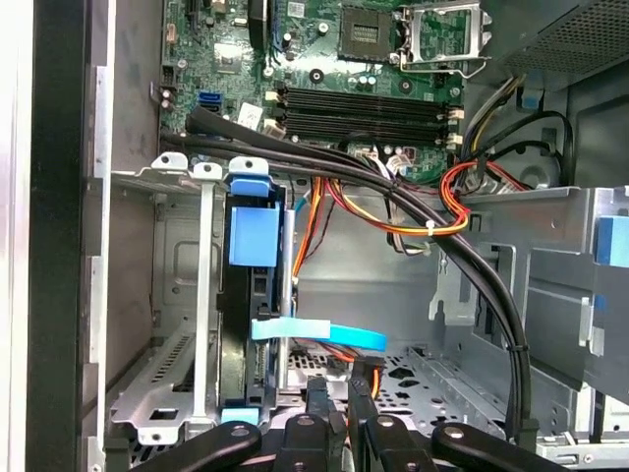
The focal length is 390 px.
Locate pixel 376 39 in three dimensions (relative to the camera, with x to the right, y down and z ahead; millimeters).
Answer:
(51, -164, 316)

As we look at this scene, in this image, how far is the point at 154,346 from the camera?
31.1cm

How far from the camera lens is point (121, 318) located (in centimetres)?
23.8

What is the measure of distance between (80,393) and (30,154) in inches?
3.77

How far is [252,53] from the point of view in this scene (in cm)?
30.6

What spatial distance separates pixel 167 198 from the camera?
12.50 inches

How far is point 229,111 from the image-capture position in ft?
1.002

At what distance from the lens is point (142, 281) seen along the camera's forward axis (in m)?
0.286

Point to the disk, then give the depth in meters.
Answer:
[254, 296], 0.181 meters

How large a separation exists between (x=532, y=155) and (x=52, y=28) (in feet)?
1.179

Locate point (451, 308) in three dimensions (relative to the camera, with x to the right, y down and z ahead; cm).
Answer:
(10.4, 5.1, 29.4)

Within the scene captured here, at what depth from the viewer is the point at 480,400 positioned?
0.823 feet

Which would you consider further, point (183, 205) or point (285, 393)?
point (183, 205)

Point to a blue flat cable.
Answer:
(314, 335)

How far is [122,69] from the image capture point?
224mm

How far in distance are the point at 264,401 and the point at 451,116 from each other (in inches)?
10.12

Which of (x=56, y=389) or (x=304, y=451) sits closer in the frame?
(x=304, y=451)

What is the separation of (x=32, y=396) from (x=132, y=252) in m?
0.125

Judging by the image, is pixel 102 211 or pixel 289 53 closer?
pixel 102 211
